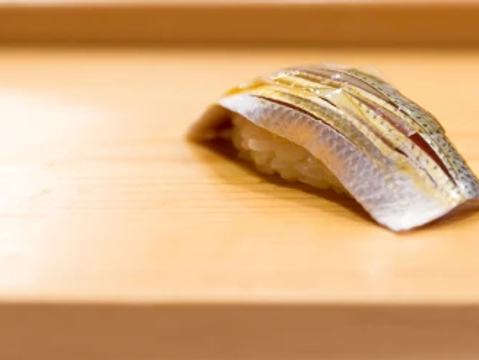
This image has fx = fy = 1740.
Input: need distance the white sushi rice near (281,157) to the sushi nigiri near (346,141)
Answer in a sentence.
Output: The vector from the white sushi rice near (281,157) to the sushi nigiri near (346,141) has a length of 2.0 centimetres.
